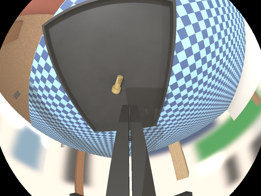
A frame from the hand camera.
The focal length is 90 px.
Q1. I want the one farther from the camera, the bolt at (117,85) or pixel (118,113).
A1. Pixel (118,113).

Q2. Does pixel (122,13) or pixel (45,69) sit farther from the camera?
A2. Pixel (45,69).

Q3. what is distance of the tray at (112,53) to the camera
In inches, please.
A3. 4.7 inches.

Q4. Give me the depth of pixel (130,7). In inches, please.
A4. 2.8 inches.

